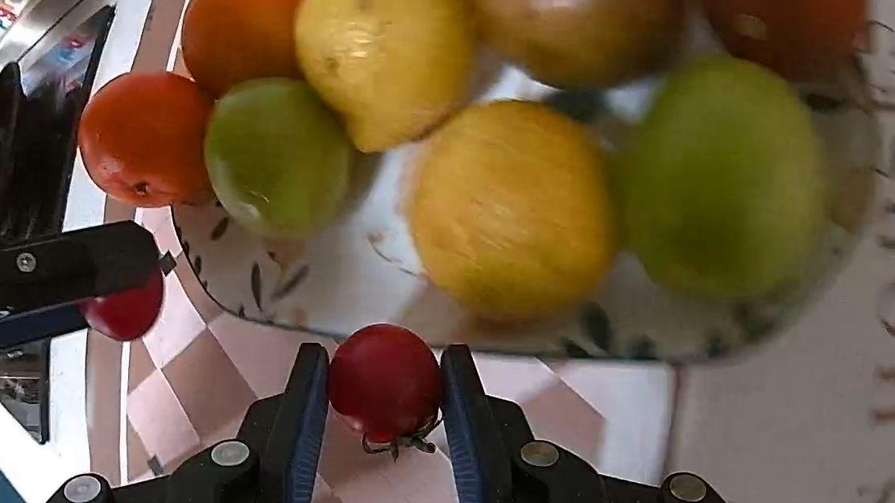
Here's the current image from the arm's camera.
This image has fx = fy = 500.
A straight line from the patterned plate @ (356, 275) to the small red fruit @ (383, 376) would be 77 mm long.
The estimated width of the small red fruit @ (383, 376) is 25 mm.
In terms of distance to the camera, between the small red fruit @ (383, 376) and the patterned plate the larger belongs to the patterned plate.
